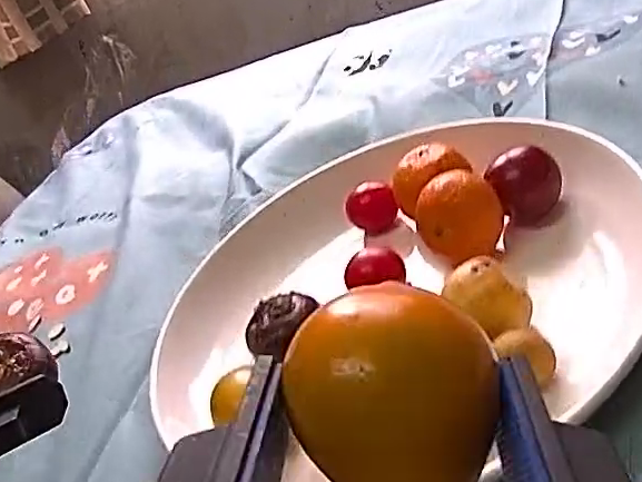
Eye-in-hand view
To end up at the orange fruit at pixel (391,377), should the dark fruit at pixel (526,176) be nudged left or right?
left
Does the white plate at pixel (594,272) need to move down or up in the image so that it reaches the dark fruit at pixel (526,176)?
up
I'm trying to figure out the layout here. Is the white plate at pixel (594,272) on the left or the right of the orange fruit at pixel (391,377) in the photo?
right
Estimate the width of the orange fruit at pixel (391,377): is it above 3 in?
nope
